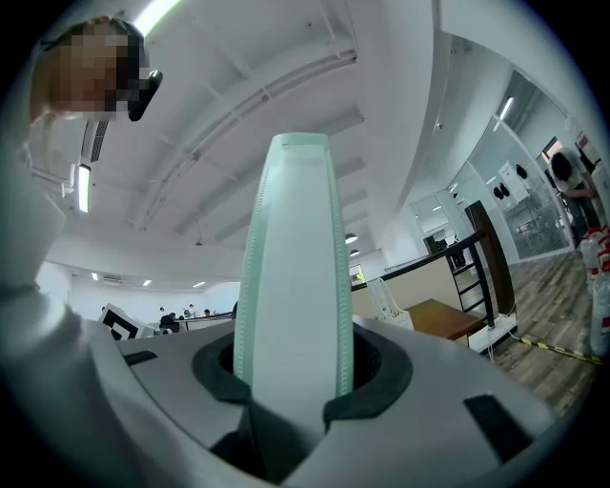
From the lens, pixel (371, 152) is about two hundred fifty-six centimetres away.
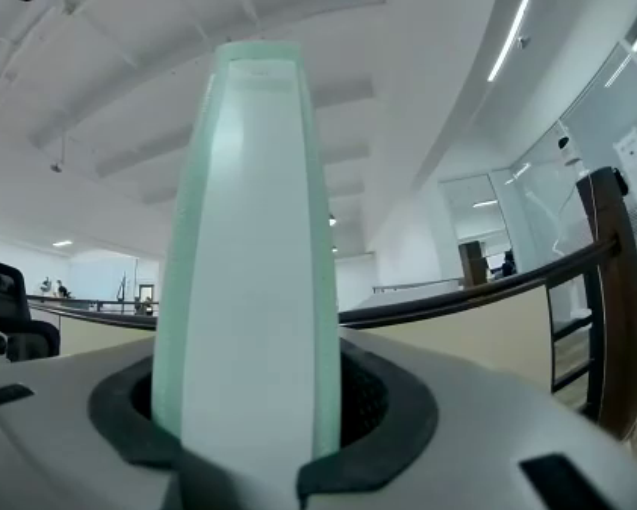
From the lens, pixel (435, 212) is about two hundred ninety-nine centimetres away.
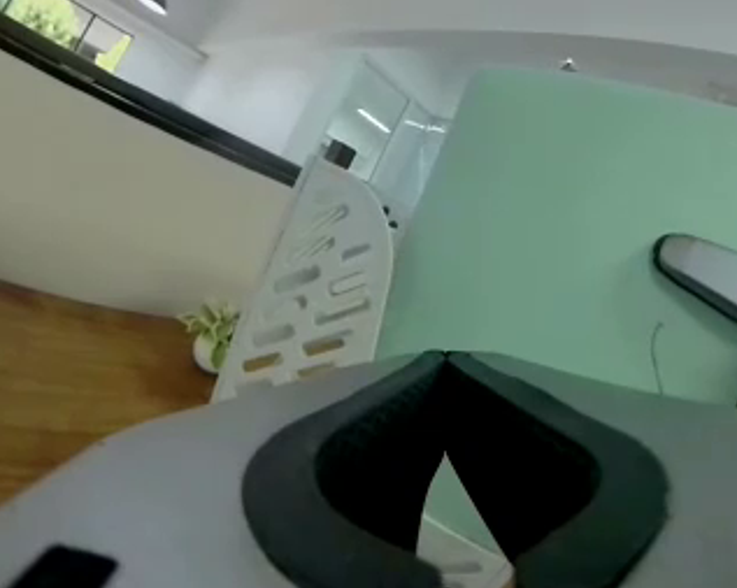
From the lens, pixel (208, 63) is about four hundred ninety-three centimetres away.
